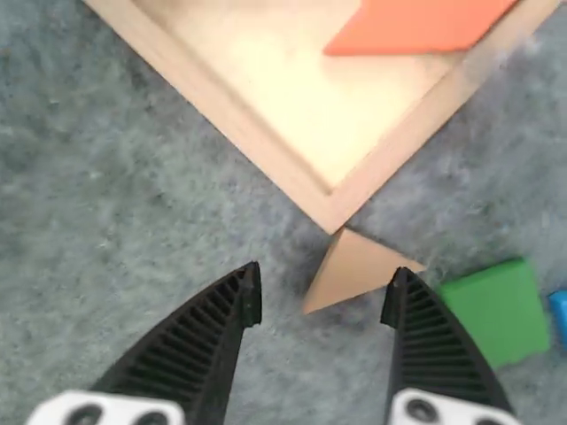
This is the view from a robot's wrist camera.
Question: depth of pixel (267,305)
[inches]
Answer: Pixel (267,305) sits about 6.0 in away.

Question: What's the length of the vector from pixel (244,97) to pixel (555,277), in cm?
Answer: Around 14.0 cm.

